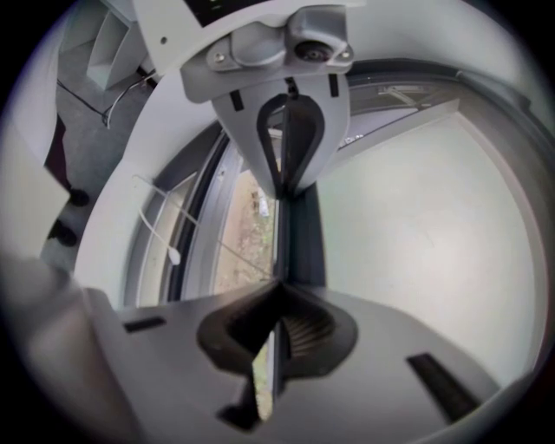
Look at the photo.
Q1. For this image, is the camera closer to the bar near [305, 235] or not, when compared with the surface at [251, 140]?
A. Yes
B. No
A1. B

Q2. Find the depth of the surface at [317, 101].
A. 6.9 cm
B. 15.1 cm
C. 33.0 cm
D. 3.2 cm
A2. A

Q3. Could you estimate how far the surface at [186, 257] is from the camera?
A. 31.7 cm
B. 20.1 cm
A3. B

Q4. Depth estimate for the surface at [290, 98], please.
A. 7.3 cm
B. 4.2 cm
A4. A

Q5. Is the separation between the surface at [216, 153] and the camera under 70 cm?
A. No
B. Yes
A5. B

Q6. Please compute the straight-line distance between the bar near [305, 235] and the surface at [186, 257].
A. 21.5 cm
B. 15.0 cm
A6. A

